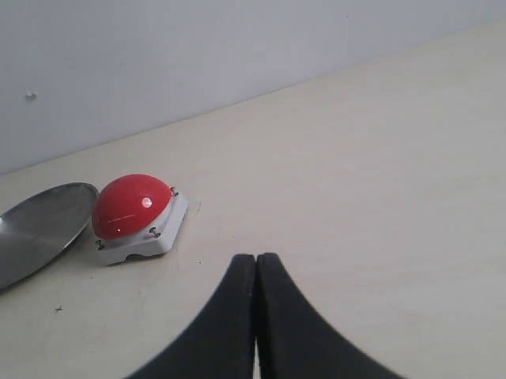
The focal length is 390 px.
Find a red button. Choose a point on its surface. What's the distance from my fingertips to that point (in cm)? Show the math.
Where the fingertips would meet: pixel (257, 283), depth ≈ 12.0 cm
Red button: pixel (132, 200), depth ≈ 42.1 cm
Ahead = object depth - fingertip depth = 42.1 - 12.0 = 30.1 cm
Right of the fingertips ≈ -13.0 cm
Down from the fingertips ≈ -0.5 cm
Distance = sqrt(ahead^2 + right^2 + down^2) = sqrt(30.1^2 + (-13.0)^2 + (-0.5)^2) = 32.8 cm
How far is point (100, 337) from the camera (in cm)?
36.5
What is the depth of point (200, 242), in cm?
42.6
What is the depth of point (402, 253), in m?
0.324
